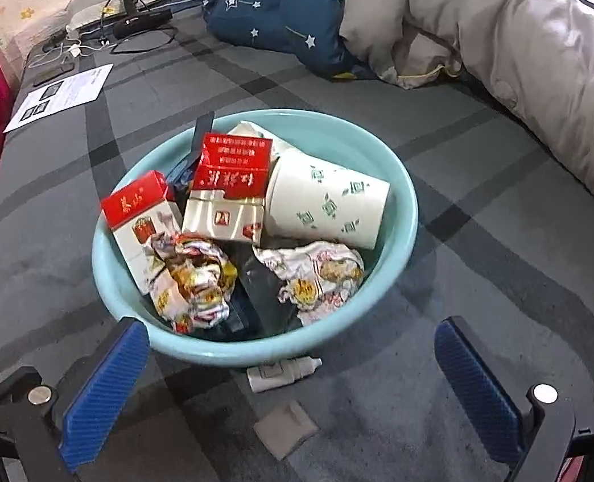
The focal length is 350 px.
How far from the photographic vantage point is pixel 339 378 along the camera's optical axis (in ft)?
0.898

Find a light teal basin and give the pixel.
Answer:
(403,188)

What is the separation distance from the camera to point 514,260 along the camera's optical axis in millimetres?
319

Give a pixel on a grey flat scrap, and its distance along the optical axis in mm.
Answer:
(289, 427), 243 mm

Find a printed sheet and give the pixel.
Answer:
(65, 95)

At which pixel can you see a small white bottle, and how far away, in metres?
(284, 373), 0.264 metres

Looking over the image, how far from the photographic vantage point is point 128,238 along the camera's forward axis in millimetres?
242

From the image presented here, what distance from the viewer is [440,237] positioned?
0.348 metres

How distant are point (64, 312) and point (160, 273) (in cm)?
14.3

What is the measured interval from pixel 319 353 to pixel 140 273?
0.519ft

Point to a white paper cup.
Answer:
(329, 203)

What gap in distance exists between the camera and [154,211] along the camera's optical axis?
0.248 m

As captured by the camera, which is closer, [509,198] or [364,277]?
[364,277]

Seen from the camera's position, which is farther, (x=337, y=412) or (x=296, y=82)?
(x=296, y=82)

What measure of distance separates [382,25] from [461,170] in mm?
279

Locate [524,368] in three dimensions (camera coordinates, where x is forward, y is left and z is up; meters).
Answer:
(0.250, -0.200, -0.117)

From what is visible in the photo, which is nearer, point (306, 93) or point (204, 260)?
point (204, 260)

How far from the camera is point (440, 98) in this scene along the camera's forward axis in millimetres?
521

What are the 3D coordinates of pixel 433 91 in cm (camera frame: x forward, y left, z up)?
(53.3, -23.7, 25.4)

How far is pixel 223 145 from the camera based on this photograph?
253mm

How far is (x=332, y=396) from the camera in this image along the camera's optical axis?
0.867 ft

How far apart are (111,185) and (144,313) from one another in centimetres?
26.1
